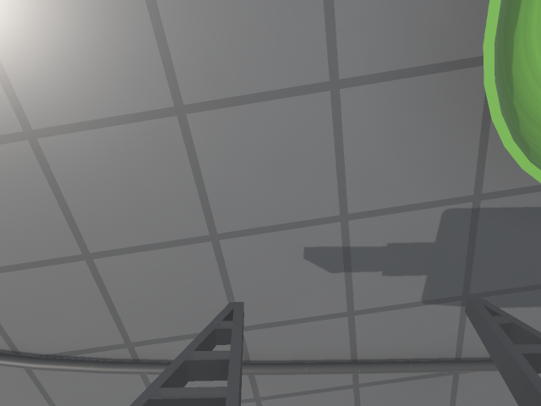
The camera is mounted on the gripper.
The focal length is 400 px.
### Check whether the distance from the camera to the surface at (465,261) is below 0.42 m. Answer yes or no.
yes

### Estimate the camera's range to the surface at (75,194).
0.157 m

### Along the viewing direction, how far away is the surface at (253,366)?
0.204 m

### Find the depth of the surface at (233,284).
0.182 m

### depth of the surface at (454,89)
0.143 m

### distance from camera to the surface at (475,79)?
0.141 m

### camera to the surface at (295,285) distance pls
0.184 m

